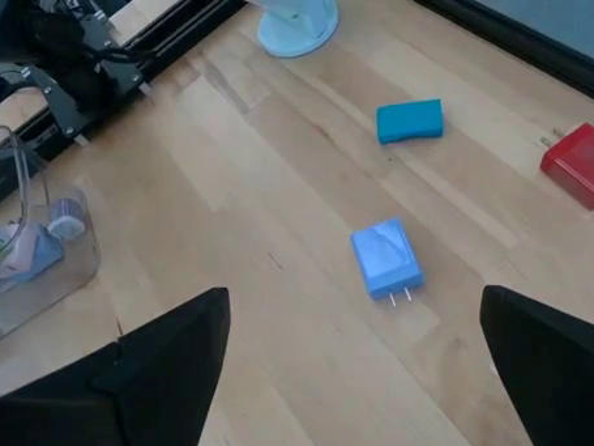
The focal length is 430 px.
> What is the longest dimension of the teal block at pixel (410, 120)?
63 millimeters
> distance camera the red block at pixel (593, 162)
332 millimeters
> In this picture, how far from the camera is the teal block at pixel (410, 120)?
410 millimeters
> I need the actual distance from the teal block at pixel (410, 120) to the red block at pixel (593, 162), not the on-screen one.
159 millimeters
